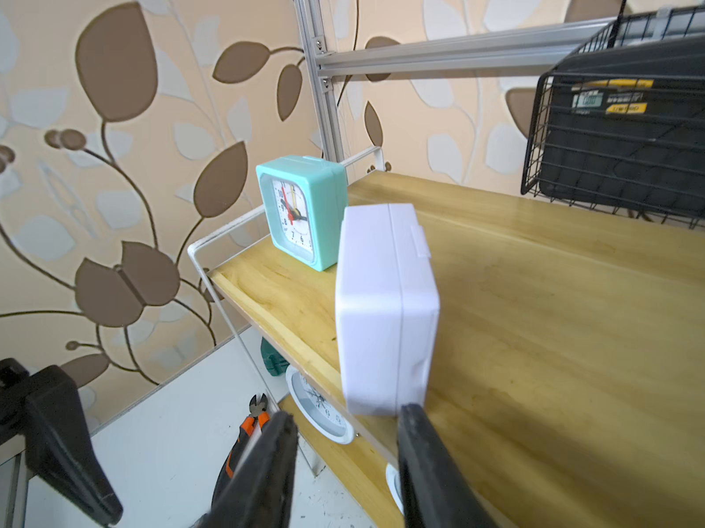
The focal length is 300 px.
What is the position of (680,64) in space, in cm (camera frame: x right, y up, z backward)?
(17.8, 10.1, -16.4)

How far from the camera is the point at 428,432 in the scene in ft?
0.265

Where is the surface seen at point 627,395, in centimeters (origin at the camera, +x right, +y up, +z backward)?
(10.3, -4.6, -11.5)

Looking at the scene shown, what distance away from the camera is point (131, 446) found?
480 mm

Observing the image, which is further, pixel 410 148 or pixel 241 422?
pixel 410 148

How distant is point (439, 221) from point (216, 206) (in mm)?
479

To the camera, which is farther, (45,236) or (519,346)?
(45,236)

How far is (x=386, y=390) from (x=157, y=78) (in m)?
0.552

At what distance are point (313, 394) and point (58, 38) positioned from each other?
519mm

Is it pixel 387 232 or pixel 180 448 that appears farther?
pixel 180 448

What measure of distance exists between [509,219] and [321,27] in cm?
54.4

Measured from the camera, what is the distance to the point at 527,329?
0.143 meters

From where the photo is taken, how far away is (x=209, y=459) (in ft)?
1.470

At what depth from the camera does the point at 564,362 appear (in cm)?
12.8

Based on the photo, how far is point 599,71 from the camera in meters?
0.188

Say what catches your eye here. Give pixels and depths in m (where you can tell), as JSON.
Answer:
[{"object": "black case", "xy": [643, 136], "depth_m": 0.187}, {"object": "wire basket", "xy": [539, 152]}, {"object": "mint clock", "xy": [301, 214], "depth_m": 0.183}]

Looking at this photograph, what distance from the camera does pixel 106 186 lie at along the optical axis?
17.44 inches

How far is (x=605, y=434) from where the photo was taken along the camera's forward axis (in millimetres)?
107
